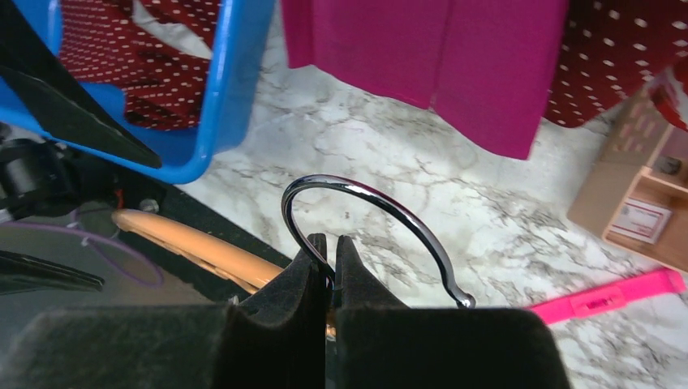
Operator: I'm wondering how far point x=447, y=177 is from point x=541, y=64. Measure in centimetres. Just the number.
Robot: 27.0
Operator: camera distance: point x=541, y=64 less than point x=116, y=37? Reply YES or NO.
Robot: YES
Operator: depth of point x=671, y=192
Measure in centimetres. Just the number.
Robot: 33.4
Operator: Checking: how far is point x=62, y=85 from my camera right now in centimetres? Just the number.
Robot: 19.1
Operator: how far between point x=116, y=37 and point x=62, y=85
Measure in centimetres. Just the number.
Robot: 25.9
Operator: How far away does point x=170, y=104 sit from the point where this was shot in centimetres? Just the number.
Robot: 40.6
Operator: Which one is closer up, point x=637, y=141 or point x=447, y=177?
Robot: point x=637, y=141
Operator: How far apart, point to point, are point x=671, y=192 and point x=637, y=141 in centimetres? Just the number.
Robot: 7.4
